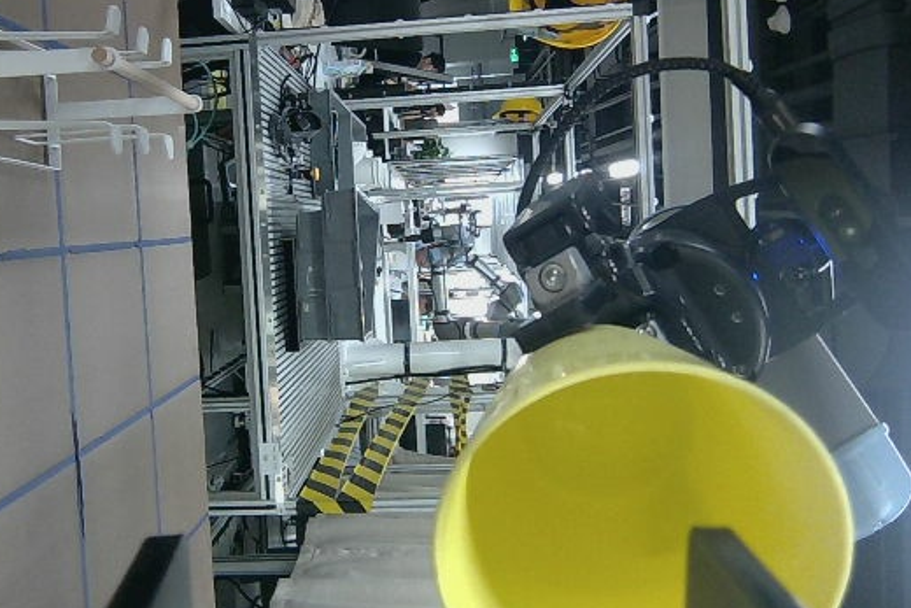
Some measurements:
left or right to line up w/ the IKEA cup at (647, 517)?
Right.
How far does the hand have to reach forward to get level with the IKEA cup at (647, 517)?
2.0 inches.
